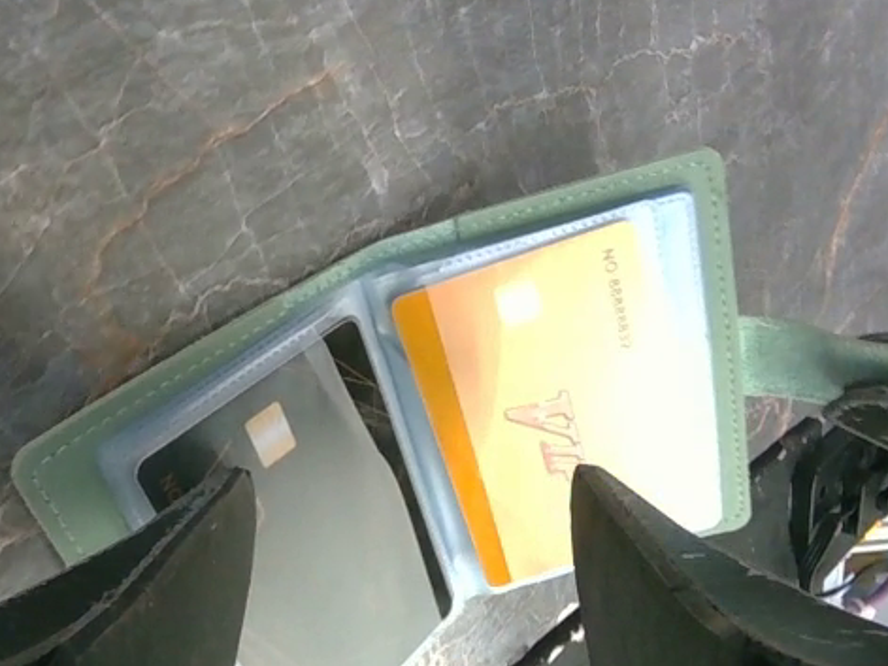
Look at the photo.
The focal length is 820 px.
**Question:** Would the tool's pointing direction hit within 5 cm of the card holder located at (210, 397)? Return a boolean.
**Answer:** true

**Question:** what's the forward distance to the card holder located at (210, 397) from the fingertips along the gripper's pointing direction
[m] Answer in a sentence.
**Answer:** The fingertips would come level with the card holder located at (210, 397) after a forward move of 0.012 m.

